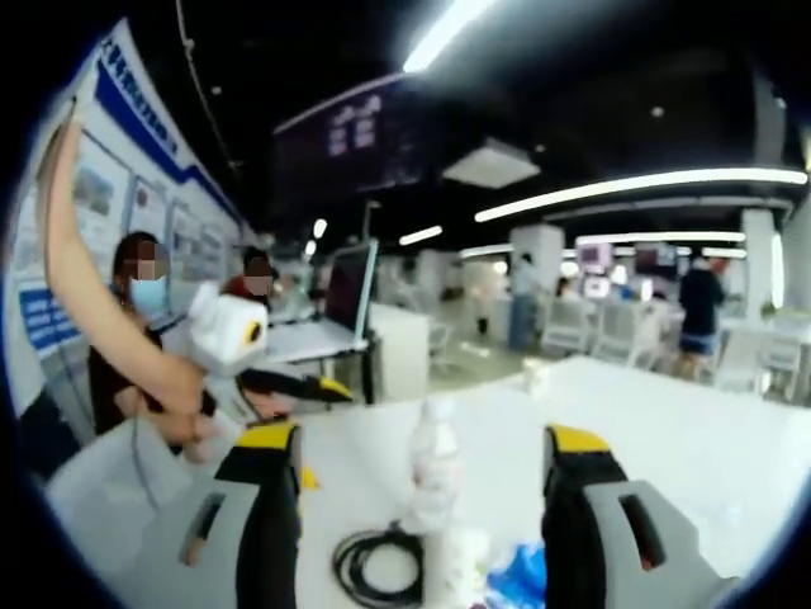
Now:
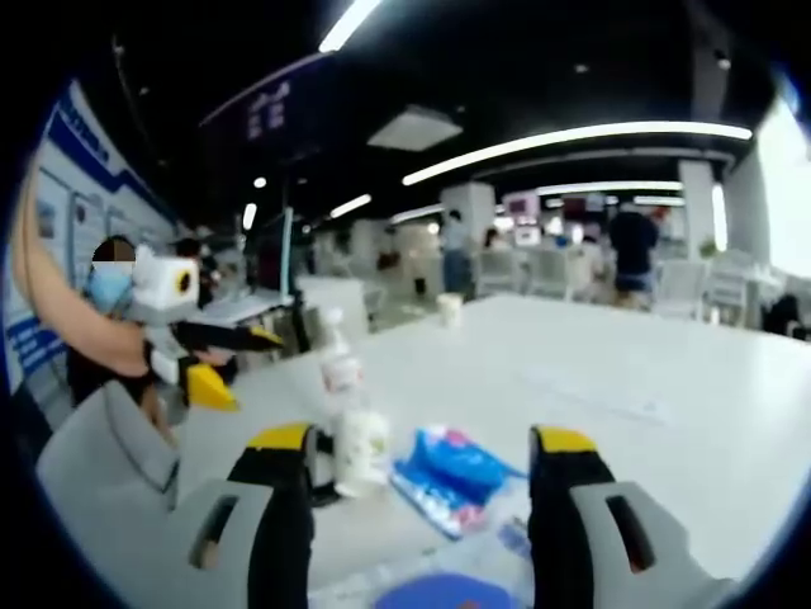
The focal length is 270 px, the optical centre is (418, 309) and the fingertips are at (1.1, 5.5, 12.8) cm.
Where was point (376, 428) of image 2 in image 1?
[480, 550]
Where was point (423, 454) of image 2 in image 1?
[522, 570]
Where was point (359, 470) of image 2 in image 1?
[461, 595]
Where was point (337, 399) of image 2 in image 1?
[424, 494]
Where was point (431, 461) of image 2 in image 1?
[530, 578]
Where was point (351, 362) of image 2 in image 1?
[451, 463]
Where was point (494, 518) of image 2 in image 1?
out of view
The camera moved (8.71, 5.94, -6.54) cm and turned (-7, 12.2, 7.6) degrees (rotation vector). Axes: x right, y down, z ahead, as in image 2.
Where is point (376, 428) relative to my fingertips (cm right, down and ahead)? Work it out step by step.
Match in image 1: (480, 550)
Lens distortion: too large to triangulate
Depth ≈ 27.0 cm
Right of the camera ≈ -4.5 cm
Down from the camera ≈ 12.8 cm
Offset = (right, down, depth) - fingertips = (-4.5, 12.8, 27.0) - (1.1, 5.5, 12.8) = (-5.6, 7.3, 14.2) cm
Would closing now pinch that exact spot? no
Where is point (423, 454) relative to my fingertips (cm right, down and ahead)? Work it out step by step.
Match in image 1: (522, 570)
Lens distortion: too large to triangulate
Depth ≈ 26.9 cm
Right of the camera ≈ 0.6 cm
Down from the camera ≈ 16.1 cm
Offset = (right, down, depth) - fingertips = (0.6, 16.1, 26.9) - (1.1, 5.5, 12.8) = (-0.5, 10.6, 14.1) cm
Would closing now pinch that exact spot? no
